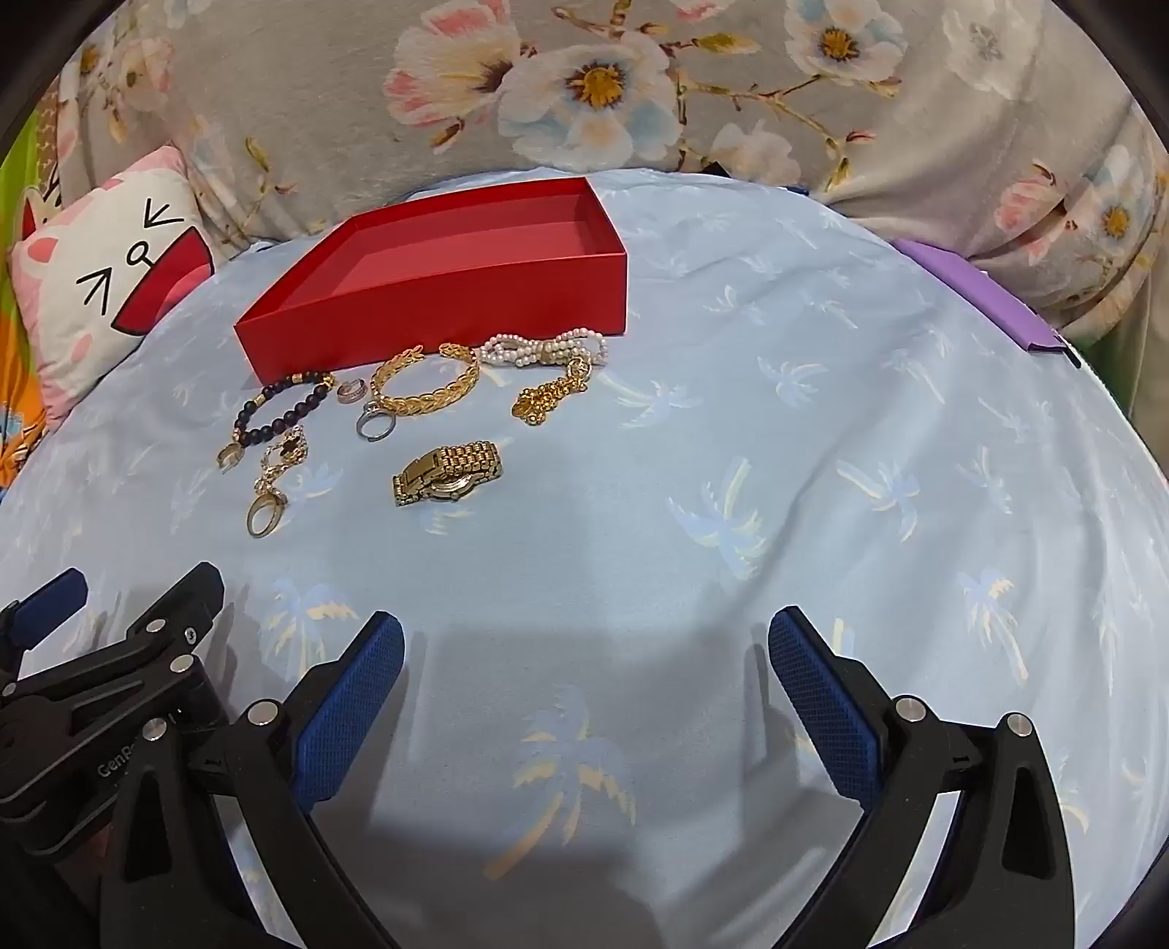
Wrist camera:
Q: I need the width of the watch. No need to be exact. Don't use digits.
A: Two centimetres
